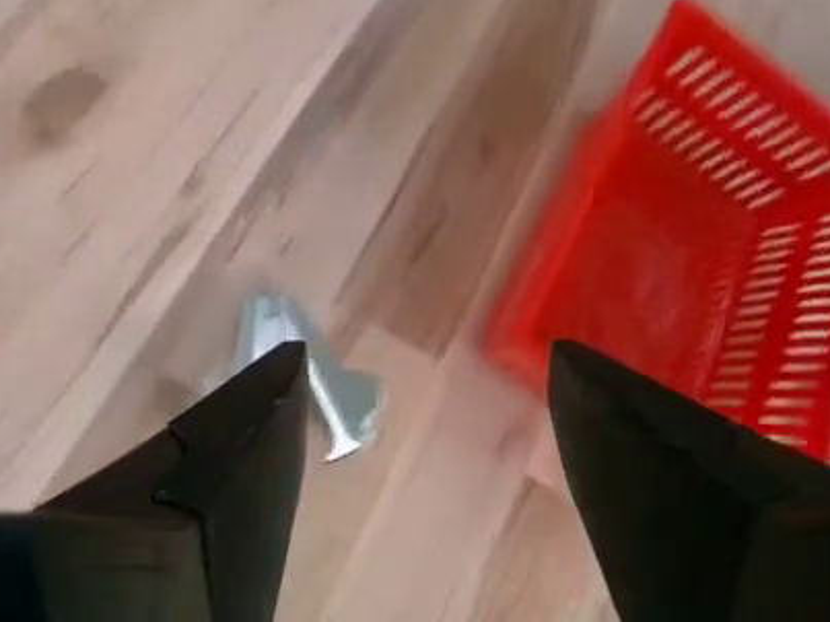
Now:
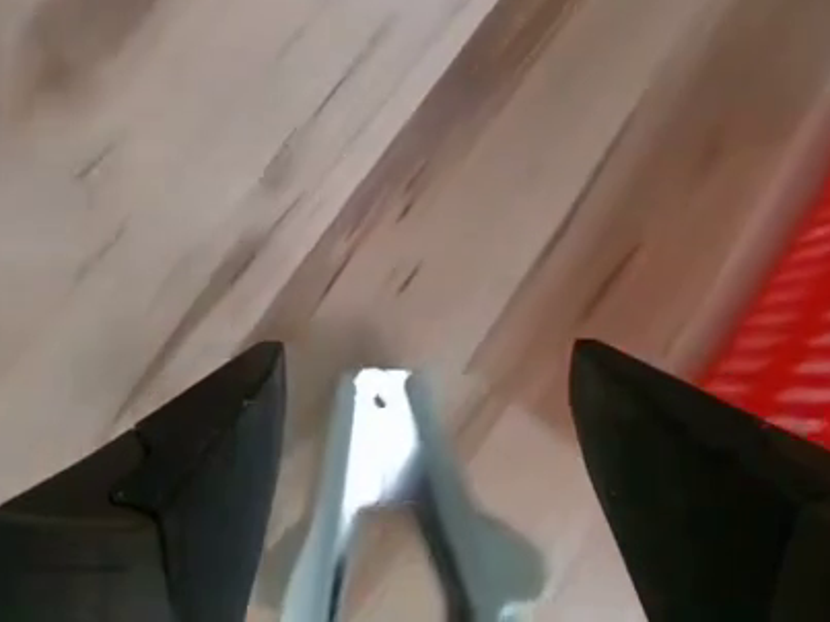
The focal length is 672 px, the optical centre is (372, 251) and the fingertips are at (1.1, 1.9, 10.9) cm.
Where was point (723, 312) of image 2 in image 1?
[509, 258]
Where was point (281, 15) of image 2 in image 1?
[186, 90]
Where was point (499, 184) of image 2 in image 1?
[343, 181]
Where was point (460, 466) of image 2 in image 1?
[337, 363]
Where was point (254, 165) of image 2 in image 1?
[175, 183]
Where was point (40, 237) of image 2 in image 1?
[38, 236]
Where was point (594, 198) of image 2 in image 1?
[410, 186]
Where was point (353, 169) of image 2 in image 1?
[242, 180]
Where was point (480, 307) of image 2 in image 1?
[340, 260]
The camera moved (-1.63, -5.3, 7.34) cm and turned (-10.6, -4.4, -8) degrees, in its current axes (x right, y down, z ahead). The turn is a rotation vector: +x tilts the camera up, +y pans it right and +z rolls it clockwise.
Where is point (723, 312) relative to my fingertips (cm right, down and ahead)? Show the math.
In image 1: (509, 258)
Lens distortion: small
Corrected for the turn = (509, 258) rotated by (10.6, 4.4, 8) degrees = (572, 155)
Disparity in y = 155 − 312 = -157 px
Pixels from centre = 155 − 251 = -96 px
Depth = (focal length × move down − pixels from centre × move ahead) / disparity = (672 × (-5.3) − (-96) × 7.34) / (-157) = (-3561.6 − (-704.64)) / (-157) = -2856.96 / (-157) = 18.2 cm
Right of the camera = (x − centre x) × depth / focal length = (723 − 372) × 18.2 / 672 = 9.5 cm
Down from the camera = (y − centre y) × depth / focal length = (312 − 251) × 18.2 / 672 = 1.7 cm
Offset = (right, down, depth) − fingertips = (9.5, 1.7, 18.2) − (1.1, 1.9, 10.9) = (8.4, -0.2, 7.3) cm
Would closing now pinch that exact spot? no
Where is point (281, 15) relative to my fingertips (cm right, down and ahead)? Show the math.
In image 1: (186, 90)
Lens distortion: small
Corrected for the turn = (186, 90) rotated by (10.6, 4.4, 8) degrees = (264, -67)
Disparity in y = -67 − 15 = -82 px
Pixels from centre = -67 − 251 = -318 px
Depth = (focal length × move down − pixels from centre × move ahead) / disparity = (672 × (-5.3) − (-318) × 7.34) / (-82) = (-3561.6 − (-2334.12)) / (-82) = -1227.48 / (-82) = 15.0 cm
Right of the camera = (x − centre x) × depth / focal length = (281 − 372) × 15.0 / 672 = -2.0 cm
Down from the camera = (y − centre y) × depth / focal length = (15 − 251) × 15.0 / 672 = -5.3 cm
Offset = (right, down, depth) − fingertips = (-2.0, -5.3, 15.0) − (1.1, 1.9, 10.9) = (-3.1, -7.2, 4.1) cm
Would closing now pinch that exact spot? no
